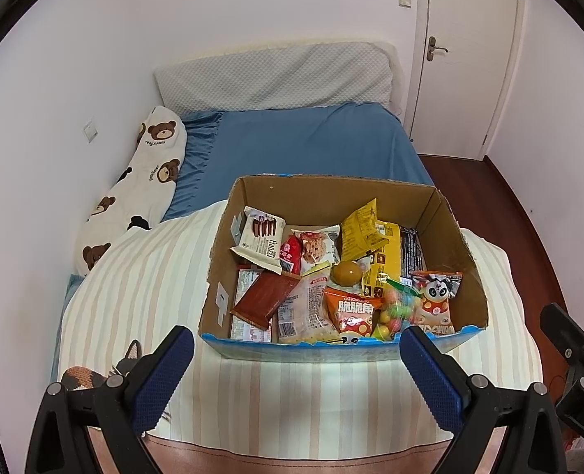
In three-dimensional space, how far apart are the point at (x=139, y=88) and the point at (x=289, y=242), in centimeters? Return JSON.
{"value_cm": 146}
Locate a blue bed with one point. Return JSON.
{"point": [314, 147]}
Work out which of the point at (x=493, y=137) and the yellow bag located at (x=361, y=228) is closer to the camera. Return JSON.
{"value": "yellow bag located at (x=361, y=228)"}
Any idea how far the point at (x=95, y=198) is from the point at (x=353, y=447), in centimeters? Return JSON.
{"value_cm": 125}
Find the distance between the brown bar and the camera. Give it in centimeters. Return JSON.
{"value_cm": 33}
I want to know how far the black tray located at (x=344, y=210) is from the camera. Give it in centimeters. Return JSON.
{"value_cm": null}
